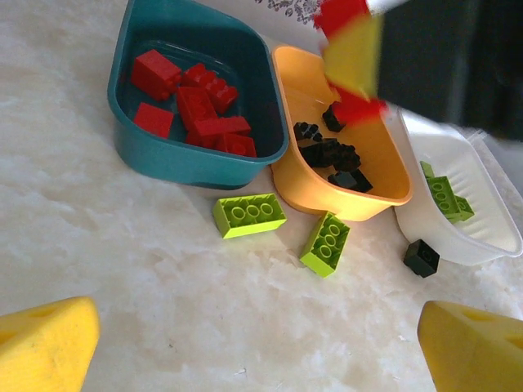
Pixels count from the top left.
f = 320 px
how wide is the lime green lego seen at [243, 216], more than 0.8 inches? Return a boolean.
True
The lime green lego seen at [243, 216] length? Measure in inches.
2.7 inches, roughly.
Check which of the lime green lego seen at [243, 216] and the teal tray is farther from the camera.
Farther: the teal tray
